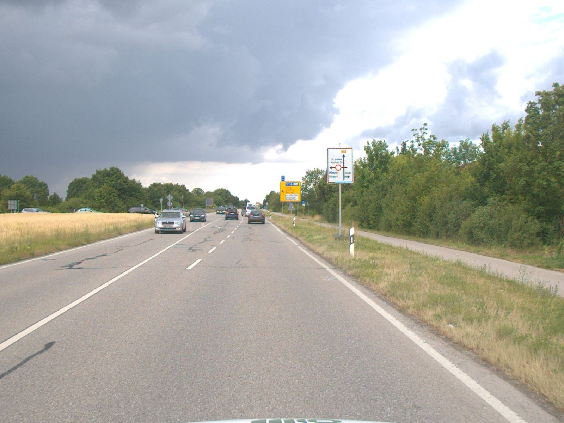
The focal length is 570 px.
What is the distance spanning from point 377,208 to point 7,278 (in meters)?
36.6

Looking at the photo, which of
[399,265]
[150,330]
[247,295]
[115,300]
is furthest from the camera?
[399,265]

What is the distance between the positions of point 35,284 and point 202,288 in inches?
146

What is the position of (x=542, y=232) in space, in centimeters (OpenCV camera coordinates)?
(1111, 84, 2465)

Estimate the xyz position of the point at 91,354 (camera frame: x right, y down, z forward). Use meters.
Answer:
(-2.01, 1.44, 5.98)

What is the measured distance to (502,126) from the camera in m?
29.5

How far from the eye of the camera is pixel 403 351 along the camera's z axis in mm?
6217

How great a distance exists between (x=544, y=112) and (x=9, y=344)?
22.5 m

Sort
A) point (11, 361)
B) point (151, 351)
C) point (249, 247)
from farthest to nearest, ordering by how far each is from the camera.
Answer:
point (249, 247), point (151, 351), point (11, 361)

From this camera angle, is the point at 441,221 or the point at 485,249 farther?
the point at 441,221

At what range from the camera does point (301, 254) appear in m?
20.2

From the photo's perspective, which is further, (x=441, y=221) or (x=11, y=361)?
(x=441, y=221)

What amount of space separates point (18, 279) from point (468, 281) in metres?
9.81

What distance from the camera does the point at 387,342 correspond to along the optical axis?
6.70m

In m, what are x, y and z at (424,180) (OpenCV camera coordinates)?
(9.10, -1.90, 36.51)

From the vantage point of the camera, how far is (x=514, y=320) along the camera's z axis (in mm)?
6990

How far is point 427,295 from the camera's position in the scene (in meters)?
9.32

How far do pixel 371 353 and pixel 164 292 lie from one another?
5.31 m

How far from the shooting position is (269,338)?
6.73 metres

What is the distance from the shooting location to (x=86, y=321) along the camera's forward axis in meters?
7.79

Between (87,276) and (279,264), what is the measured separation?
5.37 meters

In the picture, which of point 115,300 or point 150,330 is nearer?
point 150,330

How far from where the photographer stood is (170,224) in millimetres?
36225
